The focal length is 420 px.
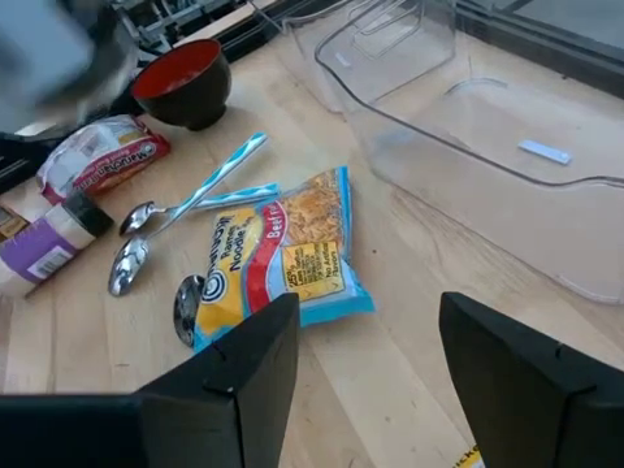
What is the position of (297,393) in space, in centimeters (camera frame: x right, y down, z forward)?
(-0.9, 9.7, 25.7)

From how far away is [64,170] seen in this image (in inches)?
18.51

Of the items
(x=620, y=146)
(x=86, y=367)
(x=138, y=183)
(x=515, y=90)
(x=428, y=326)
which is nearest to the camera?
(x=428, y=326)

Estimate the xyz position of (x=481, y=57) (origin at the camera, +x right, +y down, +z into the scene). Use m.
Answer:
(0.167, -0.173, 0.407)

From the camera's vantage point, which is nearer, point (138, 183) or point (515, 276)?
point (515, 276)

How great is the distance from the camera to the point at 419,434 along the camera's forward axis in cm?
21.8

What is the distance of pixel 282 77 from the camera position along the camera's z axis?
521 millimetres

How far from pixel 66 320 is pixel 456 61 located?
17.27 inches

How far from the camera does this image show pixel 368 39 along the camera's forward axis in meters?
0.33

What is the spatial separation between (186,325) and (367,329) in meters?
0.13

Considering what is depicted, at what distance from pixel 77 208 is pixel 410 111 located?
331mm

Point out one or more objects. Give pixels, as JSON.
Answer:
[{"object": "clear plastic bin", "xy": [534, 155]}]

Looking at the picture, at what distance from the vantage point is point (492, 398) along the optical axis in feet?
0.26

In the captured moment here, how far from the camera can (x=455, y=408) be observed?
21.9cm

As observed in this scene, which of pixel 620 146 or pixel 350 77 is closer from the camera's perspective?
pixel 620 146

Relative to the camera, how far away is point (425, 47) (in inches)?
15.54

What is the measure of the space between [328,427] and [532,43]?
36.6 cm

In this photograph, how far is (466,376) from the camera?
89 mm
